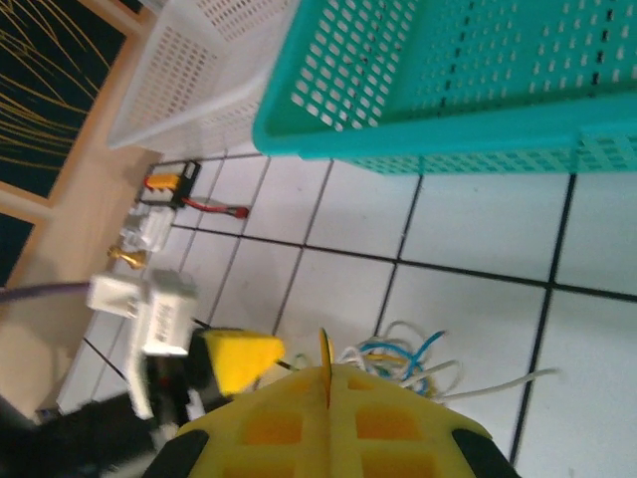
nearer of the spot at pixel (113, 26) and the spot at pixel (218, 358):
the spot at pixel (218, 358)
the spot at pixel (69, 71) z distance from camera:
0.619 metres
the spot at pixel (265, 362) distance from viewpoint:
0.312 metres
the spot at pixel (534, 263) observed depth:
0.223 metres
